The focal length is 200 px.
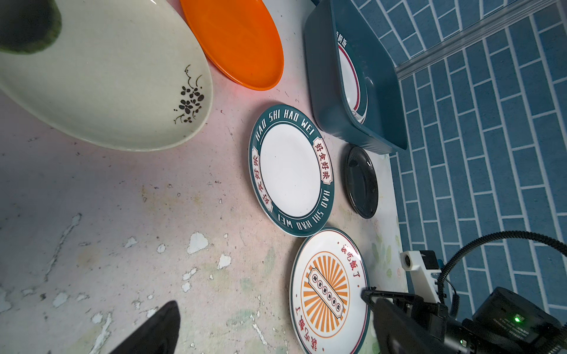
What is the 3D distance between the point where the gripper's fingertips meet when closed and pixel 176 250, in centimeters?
12.8

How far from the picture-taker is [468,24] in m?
0.548

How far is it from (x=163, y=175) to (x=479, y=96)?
798mm

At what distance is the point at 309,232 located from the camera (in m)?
0.293

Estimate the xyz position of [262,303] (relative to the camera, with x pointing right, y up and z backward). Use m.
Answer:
(-0.017, -0.123, -0.238)

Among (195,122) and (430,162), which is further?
(430,162)

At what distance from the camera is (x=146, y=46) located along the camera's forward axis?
0.617 feet

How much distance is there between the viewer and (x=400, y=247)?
59.7cm

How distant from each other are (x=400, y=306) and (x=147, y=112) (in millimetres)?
415

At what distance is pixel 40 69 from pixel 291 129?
25.3cm

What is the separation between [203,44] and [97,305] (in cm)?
24.6

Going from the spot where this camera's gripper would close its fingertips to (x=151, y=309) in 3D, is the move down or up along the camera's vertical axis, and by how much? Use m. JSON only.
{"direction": "down", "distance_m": 0.039}

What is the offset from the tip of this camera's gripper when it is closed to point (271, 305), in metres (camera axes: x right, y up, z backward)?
(-0.005, -0.078, -0.153)

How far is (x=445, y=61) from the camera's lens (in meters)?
0.610

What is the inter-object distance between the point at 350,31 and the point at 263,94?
0.298 metres

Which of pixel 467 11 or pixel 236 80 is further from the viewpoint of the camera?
pixel 467 11

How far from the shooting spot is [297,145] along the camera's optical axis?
1.039ft

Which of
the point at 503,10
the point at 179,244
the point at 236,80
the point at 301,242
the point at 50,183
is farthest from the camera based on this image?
the point at 503,10

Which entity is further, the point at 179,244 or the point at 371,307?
the point at 371,307

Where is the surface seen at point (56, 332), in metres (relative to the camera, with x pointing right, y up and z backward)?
(-0.144, -0.084, -0.129)

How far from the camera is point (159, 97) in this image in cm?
19.1

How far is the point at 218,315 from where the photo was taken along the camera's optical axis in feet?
0.662

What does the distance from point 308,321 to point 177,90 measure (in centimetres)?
31.2

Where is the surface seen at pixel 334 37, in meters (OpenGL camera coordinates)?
(0.091, 0.229, -0.310)

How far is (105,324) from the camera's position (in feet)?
0.475

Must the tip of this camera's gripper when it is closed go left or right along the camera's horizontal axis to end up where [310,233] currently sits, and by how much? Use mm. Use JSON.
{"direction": "right", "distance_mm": 51}

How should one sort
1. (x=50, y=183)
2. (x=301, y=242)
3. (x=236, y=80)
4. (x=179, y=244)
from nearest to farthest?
(x=50, y=183) → (x=179, y=244) → (x=236, y=80) → (x=301, y=242)
